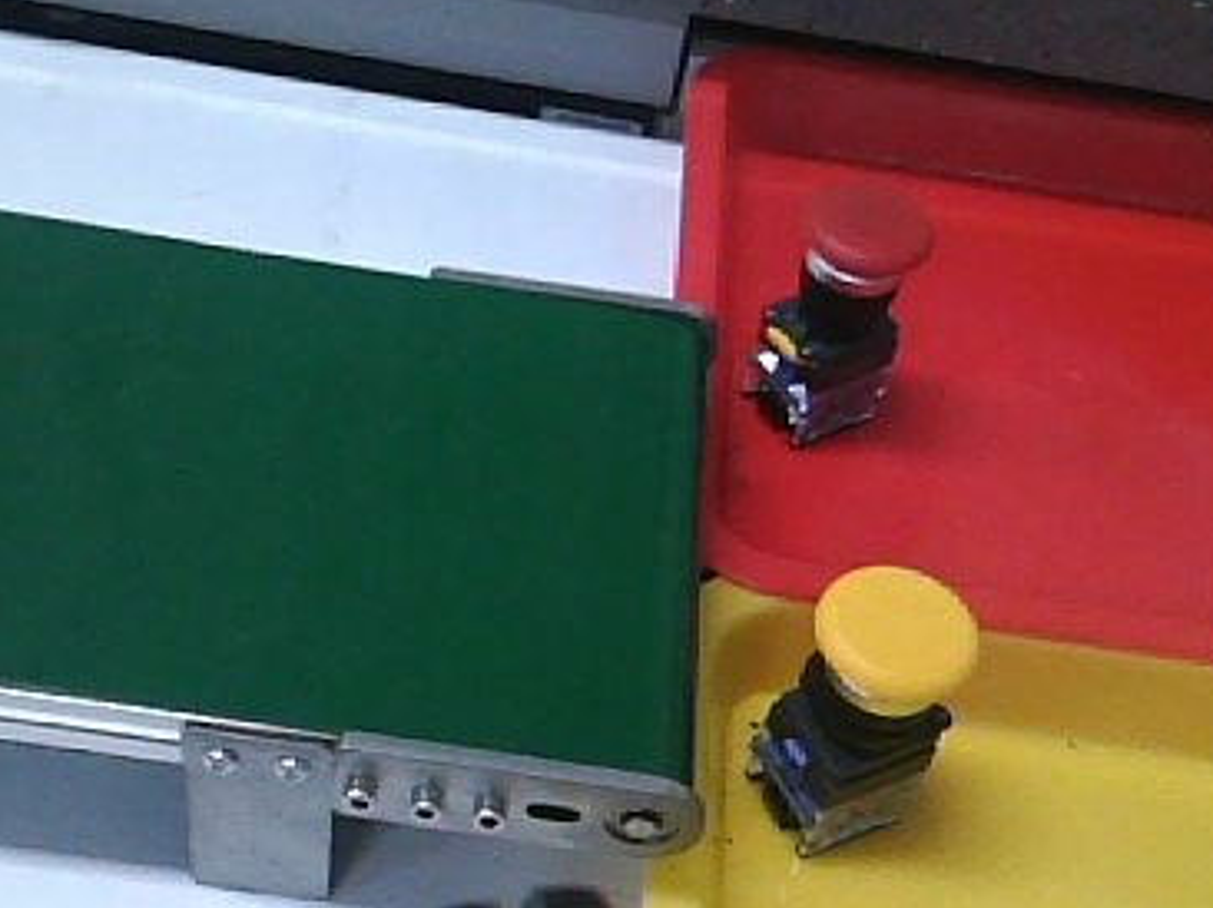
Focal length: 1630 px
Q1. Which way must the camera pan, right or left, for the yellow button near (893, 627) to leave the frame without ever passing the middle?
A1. Left.

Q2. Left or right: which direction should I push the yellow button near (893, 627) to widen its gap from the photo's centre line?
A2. Right.

